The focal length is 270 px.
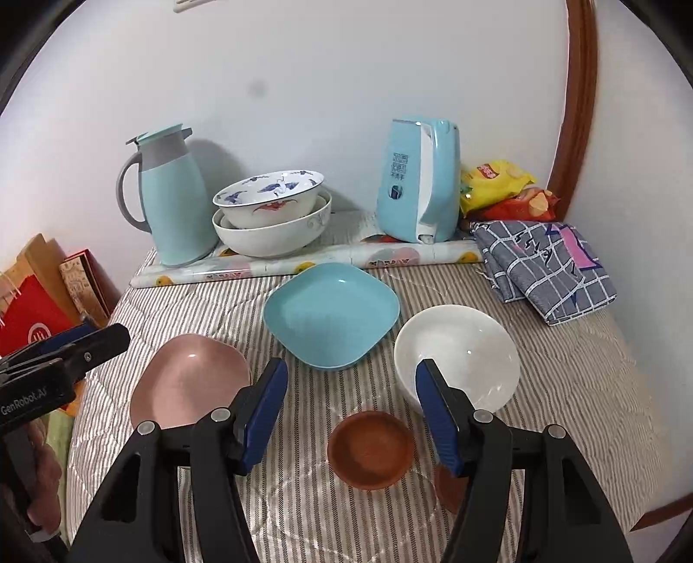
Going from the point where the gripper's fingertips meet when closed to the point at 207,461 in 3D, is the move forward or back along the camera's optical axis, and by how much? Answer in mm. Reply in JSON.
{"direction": "back", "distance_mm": 76}

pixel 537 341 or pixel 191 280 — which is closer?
pixel 537 341

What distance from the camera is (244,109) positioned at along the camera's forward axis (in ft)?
1.17

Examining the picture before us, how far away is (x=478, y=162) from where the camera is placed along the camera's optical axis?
476 millimetres

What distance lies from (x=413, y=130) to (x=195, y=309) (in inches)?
16.00

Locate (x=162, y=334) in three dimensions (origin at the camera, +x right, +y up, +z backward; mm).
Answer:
(-267, -56, -305)

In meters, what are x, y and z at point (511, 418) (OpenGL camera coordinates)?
(0.172, -0.133, -0.227)

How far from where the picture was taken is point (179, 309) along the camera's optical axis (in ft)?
1.11

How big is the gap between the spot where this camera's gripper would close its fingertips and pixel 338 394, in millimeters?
145

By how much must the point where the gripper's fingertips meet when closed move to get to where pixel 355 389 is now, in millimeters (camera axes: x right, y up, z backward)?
(3, -60, -134)

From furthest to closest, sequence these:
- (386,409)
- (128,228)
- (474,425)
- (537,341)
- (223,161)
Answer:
(128,228) → (223,161) → (537,341) → (386,409) → (474,425)

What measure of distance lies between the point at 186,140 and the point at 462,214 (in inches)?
21.20

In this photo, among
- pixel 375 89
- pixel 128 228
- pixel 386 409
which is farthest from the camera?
pixel 128 228

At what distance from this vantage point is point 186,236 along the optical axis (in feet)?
1.24

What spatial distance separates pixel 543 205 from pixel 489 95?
25.1cm

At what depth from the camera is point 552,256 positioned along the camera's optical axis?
351 millimetres

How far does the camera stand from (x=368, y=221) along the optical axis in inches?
19.32

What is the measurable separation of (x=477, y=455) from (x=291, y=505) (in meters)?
0.20

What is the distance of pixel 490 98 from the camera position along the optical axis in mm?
373

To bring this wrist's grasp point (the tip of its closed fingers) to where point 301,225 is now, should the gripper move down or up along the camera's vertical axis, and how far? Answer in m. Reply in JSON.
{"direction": "up", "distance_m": 0.129}

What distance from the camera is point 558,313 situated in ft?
1.02

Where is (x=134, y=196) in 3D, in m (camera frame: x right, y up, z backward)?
(-0.480, 0.218, -0.411)

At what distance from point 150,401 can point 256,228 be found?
0.27 meters

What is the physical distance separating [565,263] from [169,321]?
637 mm

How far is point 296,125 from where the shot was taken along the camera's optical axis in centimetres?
39.7

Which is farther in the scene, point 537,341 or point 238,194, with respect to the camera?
point 238,194
